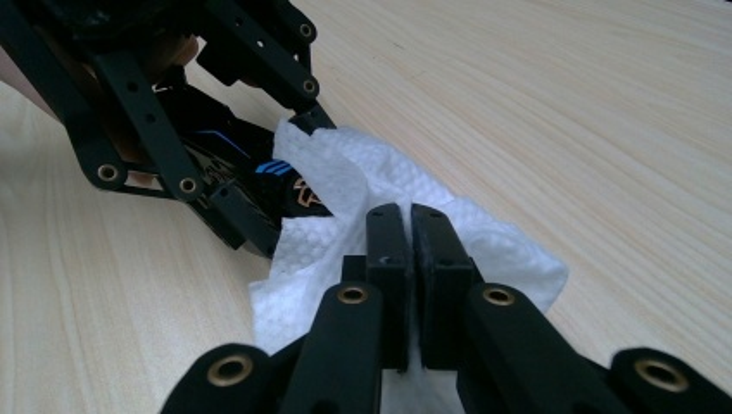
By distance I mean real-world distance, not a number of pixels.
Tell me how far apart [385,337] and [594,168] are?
18.6 centimetres

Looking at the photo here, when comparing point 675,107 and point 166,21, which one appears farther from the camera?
point 675,107

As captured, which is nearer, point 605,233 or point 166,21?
point 166,21

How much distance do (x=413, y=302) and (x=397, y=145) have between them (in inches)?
6.16

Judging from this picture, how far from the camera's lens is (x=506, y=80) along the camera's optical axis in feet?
0.868

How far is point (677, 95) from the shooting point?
0.243 metres

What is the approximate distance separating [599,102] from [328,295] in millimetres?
250

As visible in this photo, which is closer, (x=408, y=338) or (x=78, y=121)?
(x=408, y=338)

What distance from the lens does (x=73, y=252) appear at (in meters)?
0.192

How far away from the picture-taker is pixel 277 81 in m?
0.145

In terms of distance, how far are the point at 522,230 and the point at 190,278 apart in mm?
162

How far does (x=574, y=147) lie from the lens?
218 mm

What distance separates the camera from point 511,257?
0.099 metres

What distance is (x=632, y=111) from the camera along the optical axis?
0.236 metres

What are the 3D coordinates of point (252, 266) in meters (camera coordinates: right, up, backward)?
(-0.054, -0.028, -0.180)

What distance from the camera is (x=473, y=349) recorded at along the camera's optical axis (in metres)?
0.067

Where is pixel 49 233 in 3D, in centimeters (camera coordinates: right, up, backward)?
(-17.1, -1.4, -20.1)

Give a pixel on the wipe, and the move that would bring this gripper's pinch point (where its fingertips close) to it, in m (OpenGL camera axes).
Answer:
(342, 235), offset (-0.016, 0.000, -0.001)
